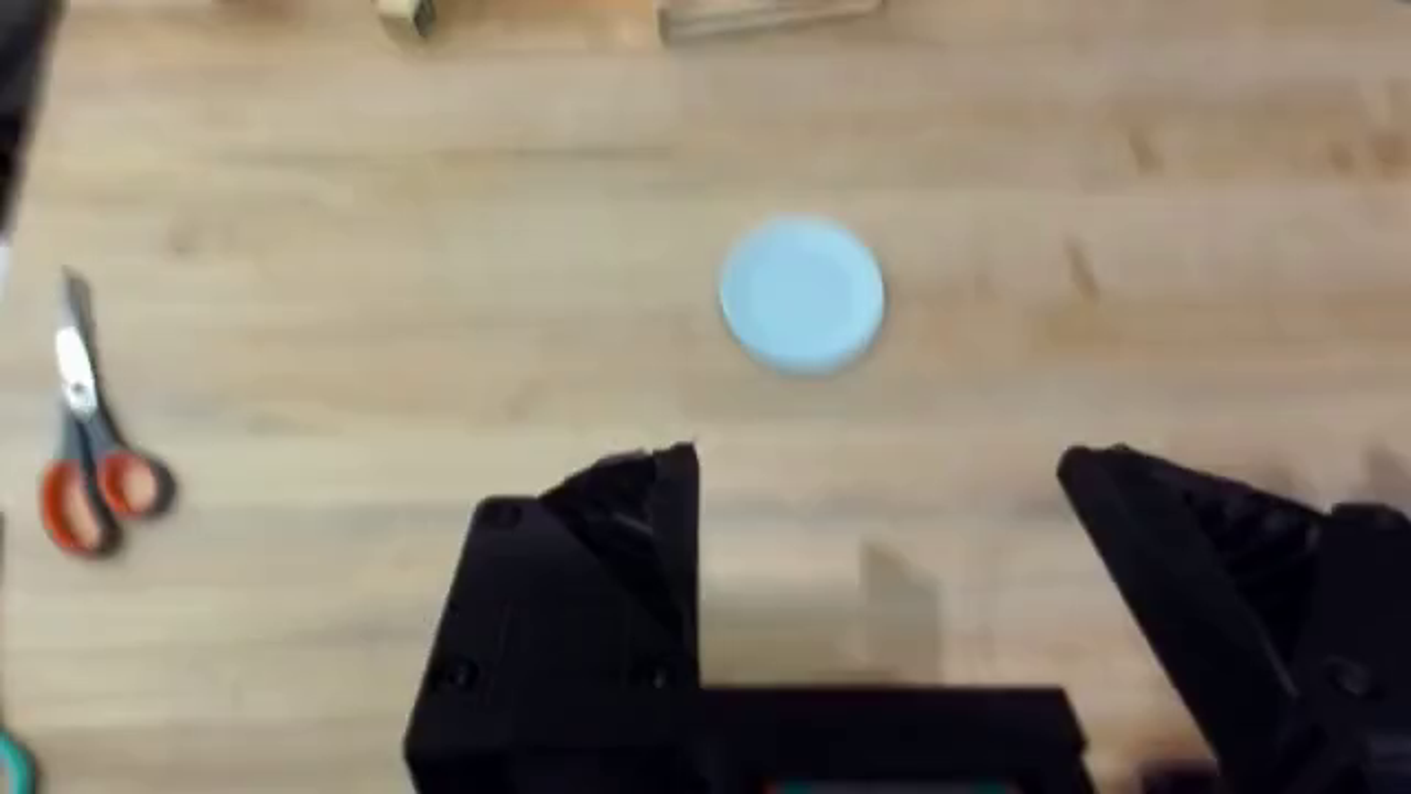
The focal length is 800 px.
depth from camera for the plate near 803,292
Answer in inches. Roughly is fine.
23

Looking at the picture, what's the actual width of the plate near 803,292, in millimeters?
117

